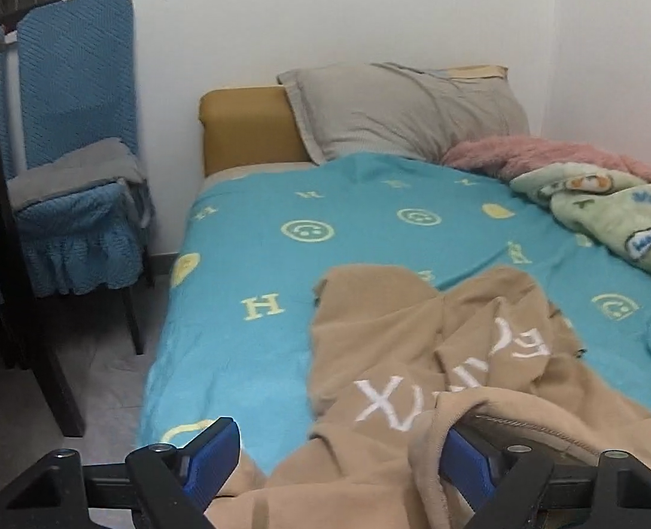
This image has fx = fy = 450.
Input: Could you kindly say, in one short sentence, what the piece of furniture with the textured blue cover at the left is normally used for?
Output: It is normally used for sitting on.
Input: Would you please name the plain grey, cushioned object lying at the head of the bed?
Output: A pillow
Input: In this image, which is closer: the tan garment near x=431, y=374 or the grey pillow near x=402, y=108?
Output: the tan garment
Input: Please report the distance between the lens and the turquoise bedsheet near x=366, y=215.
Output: roughly 748 millimetres
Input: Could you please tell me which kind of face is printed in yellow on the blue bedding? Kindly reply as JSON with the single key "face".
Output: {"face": "smiley"}
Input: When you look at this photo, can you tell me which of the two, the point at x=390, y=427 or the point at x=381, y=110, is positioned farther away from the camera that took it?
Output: the point at x=381, y=110
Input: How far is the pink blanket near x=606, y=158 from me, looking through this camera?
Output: roughly 836 millimetres
